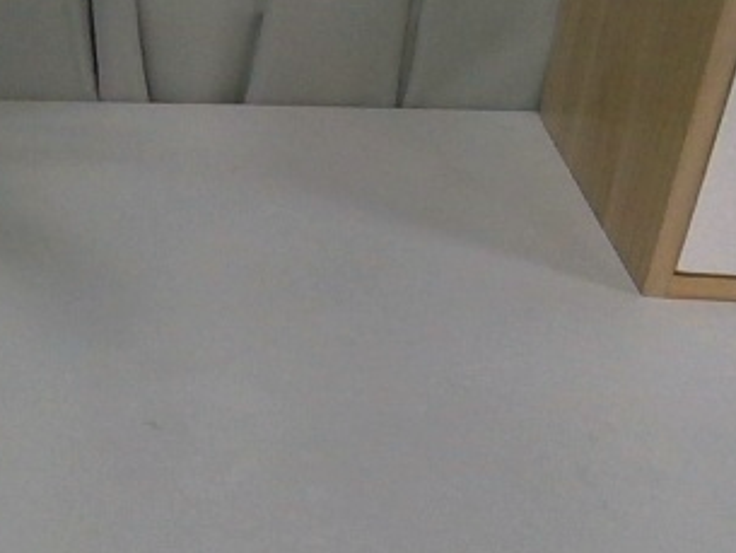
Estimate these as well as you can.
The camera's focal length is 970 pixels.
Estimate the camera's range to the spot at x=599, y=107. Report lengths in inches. 21.4 in
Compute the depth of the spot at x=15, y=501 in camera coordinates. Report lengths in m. 0.304 m
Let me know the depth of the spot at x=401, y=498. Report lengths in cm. 32.4 cm
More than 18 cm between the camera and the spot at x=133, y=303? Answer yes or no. yes
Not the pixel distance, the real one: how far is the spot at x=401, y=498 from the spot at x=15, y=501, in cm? 13.0 cm
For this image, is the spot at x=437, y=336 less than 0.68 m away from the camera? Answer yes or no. yes
